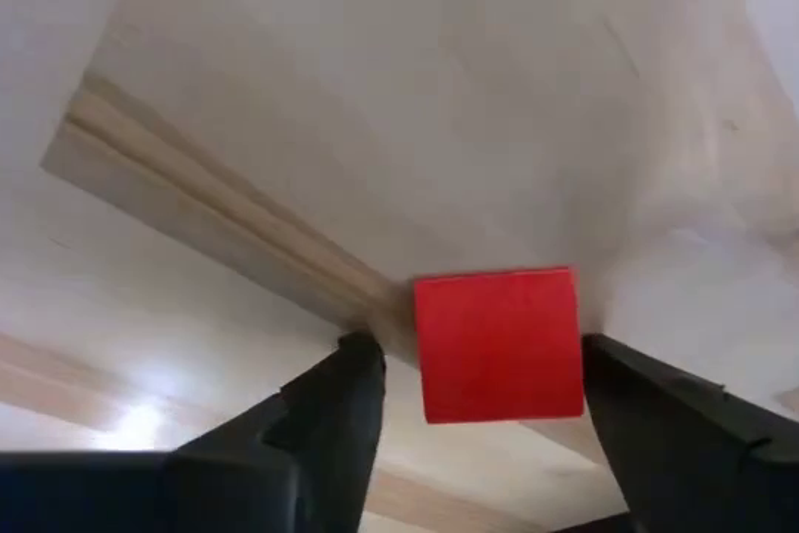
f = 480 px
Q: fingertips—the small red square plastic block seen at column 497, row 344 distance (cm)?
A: 1.9
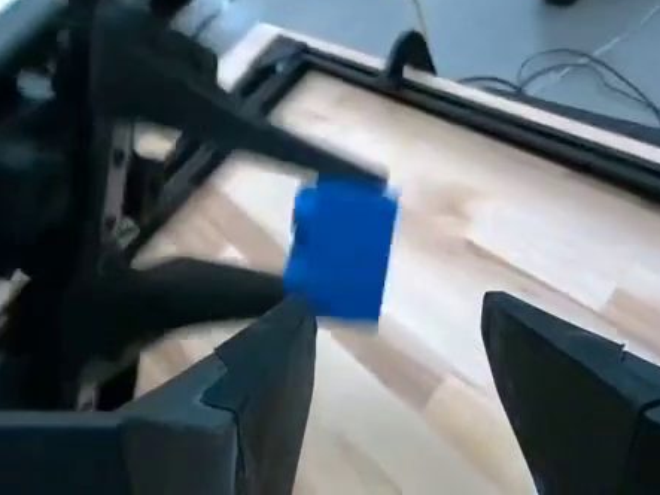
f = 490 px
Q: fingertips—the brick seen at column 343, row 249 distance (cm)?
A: 2.1
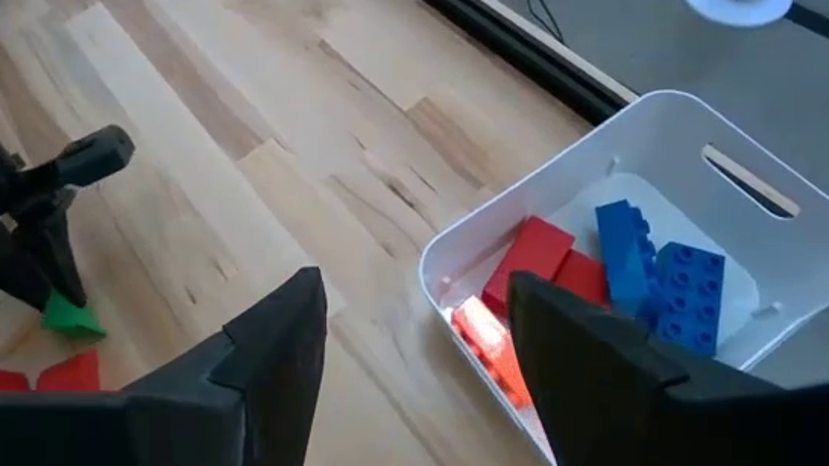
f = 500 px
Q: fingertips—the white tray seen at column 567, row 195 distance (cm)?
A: 25.3
